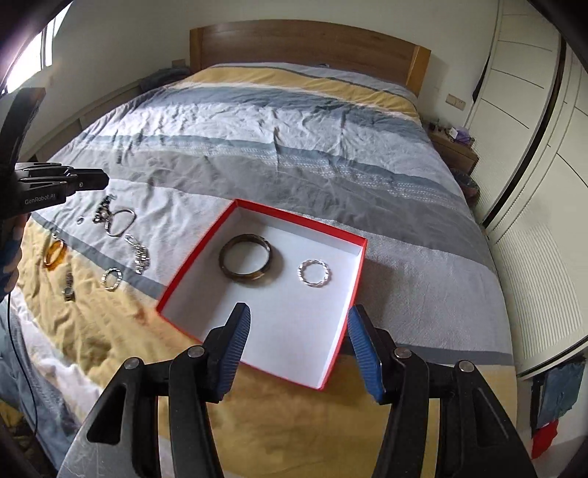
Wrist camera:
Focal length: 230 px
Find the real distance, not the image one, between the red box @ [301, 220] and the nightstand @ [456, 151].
The segment joining the red box @ [301, 220] and the nightstand @ [456, 151] has a length of 1486 millimeters.
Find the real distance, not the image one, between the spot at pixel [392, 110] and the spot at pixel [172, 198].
The segment joining the spot at pixel [392, 110] and the spot at pixel [172, 198] has a length of 1136 millimeters.
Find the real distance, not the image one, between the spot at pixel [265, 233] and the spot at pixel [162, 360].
The segment joining the spot at pixel [265, 233] and the spot at pixel [162, 360] has a length of 228 millimeters.
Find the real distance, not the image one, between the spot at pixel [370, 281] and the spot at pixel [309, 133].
The segment joining the spot at pixel [370, 281] and the spot at pixel [309, 133] has a length of 501 millimeters.
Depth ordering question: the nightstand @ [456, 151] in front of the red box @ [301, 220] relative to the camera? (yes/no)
No
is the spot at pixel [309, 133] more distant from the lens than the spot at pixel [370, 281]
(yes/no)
Yes
